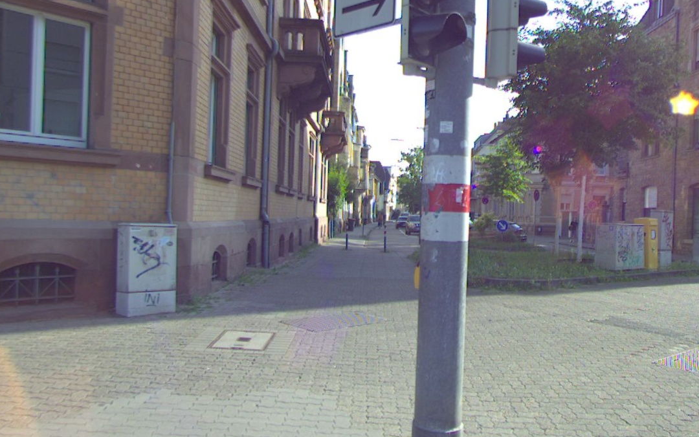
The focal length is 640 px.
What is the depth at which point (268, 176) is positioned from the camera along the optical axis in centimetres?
1431

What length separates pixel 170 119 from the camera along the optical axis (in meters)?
8.41

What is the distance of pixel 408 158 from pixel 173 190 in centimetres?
6927

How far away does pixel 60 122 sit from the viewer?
30.4ft

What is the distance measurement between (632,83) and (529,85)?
276cm

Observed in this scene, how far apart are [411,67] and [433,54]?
0.13 meters

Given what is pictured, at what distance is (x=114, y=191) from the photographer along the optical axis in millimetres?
7990

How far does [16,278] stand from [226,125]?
4364mm

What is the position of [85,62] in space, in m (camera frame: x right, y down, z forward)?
(-3.14, -1.80, 7.98)

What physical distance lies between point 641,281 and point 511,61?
417 inches

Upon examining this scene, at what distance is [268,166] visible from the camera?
14.3 m

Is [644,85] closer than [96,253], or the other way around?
[96,253]

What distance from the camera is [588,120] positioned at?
1741 centimetres

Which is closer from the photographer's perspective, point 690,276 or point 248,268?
point 248,268

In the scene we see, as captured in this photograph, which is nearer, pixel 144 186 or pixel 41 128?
pixel 41 128

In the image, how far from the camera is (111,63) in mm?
7901

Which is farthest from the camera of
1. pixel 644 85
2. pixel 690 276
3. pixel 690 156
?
pixel 690 156

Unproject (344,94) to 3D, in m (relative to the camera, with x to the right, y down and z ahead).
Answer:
(-0.30, -8.11, 44.05)

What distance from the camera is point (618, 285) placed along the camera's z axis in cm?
1190

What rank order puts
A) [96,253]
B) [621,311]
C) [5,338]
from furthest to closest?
[621,311], [96,253], [5,338]

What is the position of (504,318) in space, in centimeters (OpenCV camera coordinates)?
(202, 125, 821)

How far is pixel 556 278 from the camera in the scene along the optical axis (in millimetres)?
11523

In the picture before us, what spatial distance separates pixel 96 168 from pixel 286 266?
7.30 meters
